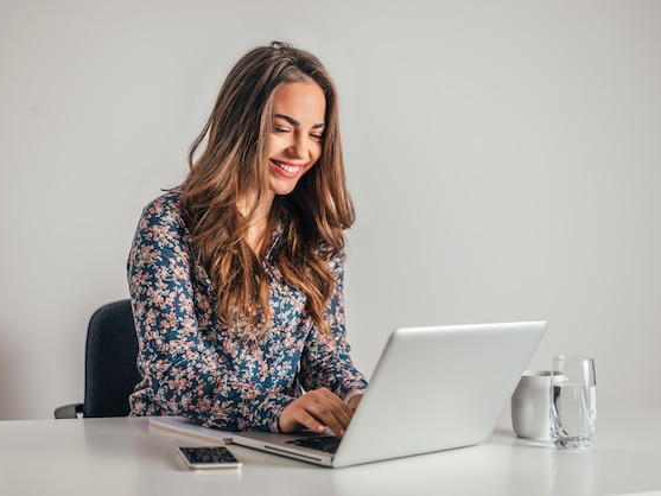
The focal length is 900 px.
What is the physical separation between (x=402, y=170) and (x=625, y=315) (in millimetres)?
1092

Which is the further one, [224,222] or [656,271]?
[656,271]

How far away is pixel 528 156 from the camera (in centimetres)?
345

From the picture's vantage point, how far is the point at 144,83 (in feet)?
9.61

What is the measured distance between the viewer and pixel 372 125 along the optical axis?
3.24 meters

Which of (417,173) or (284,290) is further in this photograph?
(417,173)

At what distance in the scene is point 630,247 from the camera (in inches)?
141

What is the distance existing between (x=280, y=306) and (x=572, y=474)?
906mm

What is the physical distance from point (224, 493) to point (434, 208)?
2.26 metres

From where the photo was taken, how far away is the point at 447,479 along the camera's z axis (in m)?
1.30

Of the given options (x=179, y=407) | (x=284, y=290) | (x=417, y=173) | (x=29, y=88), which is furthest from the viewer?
(x=417, y=173)

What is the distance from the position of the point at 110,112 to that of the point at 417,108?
3.61ft

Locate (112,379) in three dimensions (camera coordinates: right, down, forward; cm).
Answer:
(-59, 35, 243)

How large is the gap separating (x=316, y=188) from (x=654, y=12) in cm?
206

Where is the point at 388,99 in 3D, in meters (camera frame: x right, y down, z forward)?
(0.21, -0.54, 3.26)

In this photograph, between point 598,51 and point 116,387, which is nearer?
point 116,387

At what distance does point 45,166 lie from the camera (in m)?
2.82

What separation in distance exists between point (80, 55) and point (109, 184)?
1.37 feet

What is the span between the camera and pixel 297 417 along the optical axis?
1535 mm

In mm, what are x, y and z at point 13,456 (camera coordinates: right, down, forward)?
(-497, 326, 1411)

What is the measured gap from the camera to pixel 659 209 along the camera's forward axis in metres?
3.60

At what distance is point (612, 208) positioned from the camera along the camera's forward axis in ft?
11.7

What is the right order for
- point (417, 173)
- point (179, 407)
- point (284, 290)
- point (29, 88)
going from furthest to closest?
point (417, 173) → point (29, 88) → point (284, 290) → point (179, 407)
